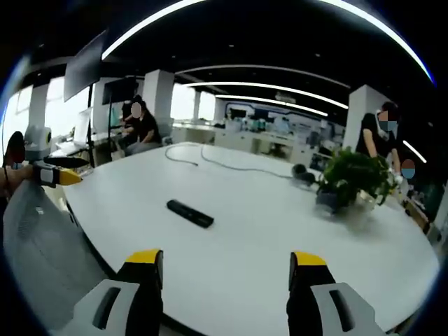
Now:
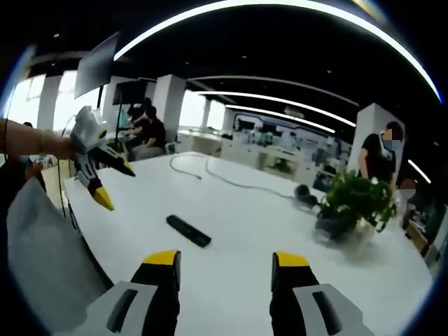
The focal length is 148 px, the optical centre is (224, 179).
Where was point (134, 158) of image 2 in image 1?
[129, 154]
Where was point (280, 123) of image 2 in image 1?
[272, 109]
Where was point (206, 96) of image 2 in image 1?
[195, 88]
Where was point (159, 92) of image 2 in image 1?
[148, 87]
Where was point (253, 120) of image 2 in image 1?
[245, 108]
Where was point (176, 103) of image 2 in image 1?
[166, 98]
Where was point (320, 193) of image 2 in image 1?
[317, 172]
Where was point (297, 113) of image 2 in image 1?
[288, 99]
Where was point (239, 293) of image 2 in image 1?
[246, 271]
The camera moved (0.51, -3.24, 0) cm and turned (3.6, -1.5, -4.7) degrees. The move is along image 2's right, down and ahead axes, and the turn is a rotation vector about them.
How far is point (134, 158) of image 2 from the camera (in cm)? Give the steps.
Same point in image 1: (129, 154)
Lens distortion: too large to triangulate
Estimated depth ≈ 172.4 cm
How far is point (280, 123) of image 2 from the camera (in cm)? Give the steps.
Same point in image 1: (272, 109)
Lens distortion: too large to triangulate
Estimated depth ≈ 445.9 cm
